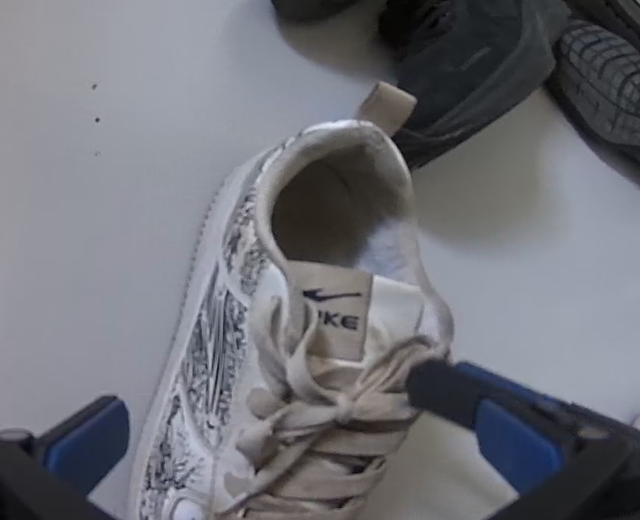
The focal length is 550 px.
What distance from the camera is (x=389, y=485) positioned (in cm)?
32.3

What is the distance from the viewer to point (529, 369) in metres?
0.404

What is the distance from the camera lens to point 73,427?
0.105 metres

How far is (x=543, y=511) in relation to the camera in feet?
0.229

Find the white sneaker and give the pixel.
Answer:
(307, 342)

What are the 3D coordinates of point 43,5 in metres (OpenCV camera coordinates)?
(-0.181, -0.170, 0.299)

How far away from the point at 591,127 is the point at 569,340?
0.779 ft

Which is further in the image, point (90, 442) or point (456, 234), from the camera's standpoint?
point (456, 234)

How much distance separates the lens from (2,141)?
0.267m

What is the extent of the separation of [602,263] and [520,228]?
0.122 metres

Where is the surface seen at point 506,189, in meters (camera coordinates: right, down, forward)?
(0.160, -0.061, 0.447)

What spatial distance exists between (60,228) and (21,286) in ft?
0.129

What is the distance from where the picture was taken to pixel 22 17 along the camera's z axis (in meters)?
0.289

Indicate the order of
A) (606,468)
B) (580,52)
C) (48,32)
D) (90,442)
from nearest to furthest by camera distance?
(606,468), (90,442), (48,32), (580,52)

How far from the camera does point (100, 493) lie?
0.238 metres

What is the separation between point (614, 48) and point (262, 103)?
397mm

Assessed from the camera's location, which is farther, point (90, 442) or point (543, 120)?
point (543, 120)

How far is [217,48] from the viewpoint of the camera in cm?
35.1
